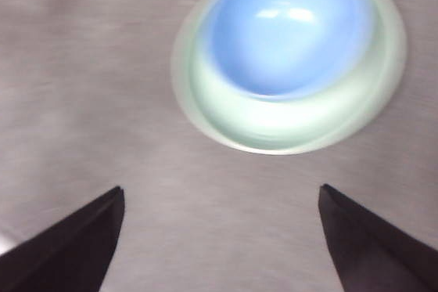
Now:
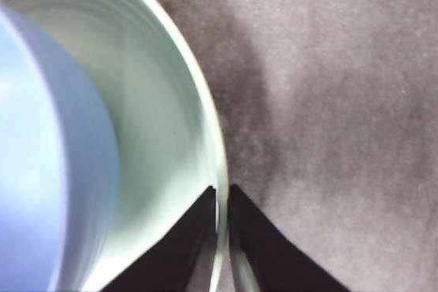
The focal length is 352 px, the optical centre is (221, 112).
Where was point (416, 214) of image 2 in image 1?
out of view
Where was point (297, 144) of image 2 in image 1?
[407, 74]
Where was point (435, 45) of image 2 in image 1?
out of view
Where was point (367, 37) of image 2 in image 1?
out of view
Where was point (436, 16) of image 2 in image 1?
out of view
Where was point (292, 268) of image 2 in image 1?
on the gripper
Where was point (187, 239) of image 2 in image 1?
on the gripper
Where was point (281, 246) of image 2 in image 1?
on the gripper
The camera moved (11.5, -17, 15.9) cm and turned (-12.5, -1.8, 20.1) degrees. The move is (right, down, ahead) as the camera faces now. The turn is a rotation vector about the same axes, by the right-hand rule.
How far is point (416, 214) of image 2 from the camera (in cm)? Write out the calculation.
Match in image 1: out of view, so can't triangulate
Depth ~ 12.2 cm
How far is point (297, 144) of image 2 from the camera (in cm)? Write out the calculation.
Match in image 1: (407, 74)
Lens distortion: small
Corrected for the turn = (407, 74) rotated by (12.5, 1.8, -20.1) degrees = (394, -78)
Shift in y = -78 - 144 = -222 px
Pixels from centre = -78 - 112 = -190 px
Depth = (focal length * move down - pixels from centre * move ahead) / shift = (352 * (-17) - (-190) * 15.9) / (-222) = (-5984 - (-3021)) / (-222) = -2963 / (-222) = 13.3 cm
